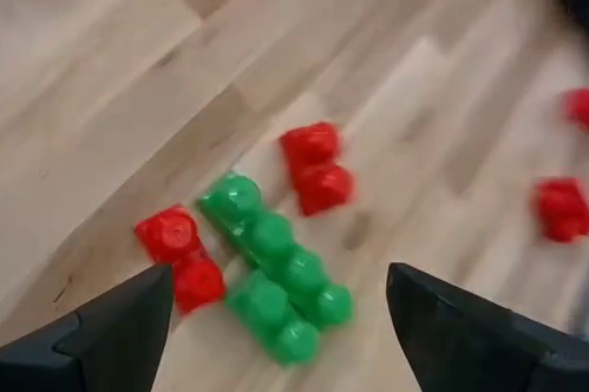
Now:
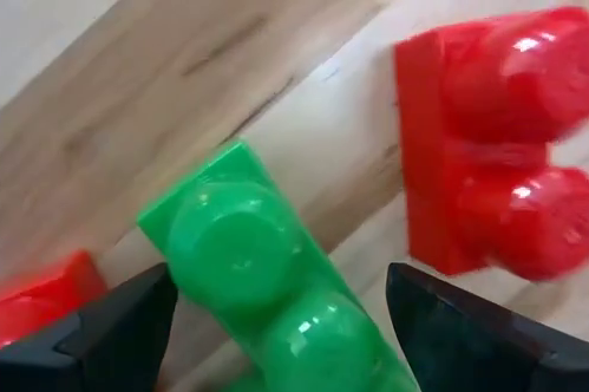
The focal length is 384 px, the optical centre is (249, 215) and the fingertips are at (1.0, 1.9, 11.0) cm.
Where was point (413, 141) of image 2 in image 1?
[293, 168]
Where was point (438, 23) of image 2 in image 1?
[290, 128]
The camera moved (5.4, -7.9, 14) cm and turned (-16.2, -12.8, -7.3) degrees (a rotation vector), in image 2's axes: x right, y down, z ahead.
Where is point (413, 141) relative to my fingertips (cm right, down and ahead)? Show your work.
Match in image 1: (293, 168)
Lens distortion: small
With the camera's turn undone = (293, 168) rotated by (16.2, 12.8, 7.3) degrees = (406, 57)
Shift in y = 57 - 141 = -84 px
Pixels from centre = 57 - 215 = -158 px
Depth = (focal length · move down - pixels from centre · move ahead) / shift = (384 · (-7.9) - (-158) · 14) / (-84) = (-3033.6 - (-2212)) / (-84) = -821.6 / (-84) = 9.8 cm
Right of the camera = (x - centre x) · depth / focal length = (413 - 249) · 9.8 / 384 = 4.2 cm
Down from the camera = (y - centre y) · depth / focal length = (141 - 215) · 9.8 / 384 = -1.9 cm
Offset = (right, down, depth) - fingertips = (4.2, -1.9, 9.8) - (1.0, 1.9, 11.0) = (3.2, -3.8, -1.2) cm
Between the fingers? no
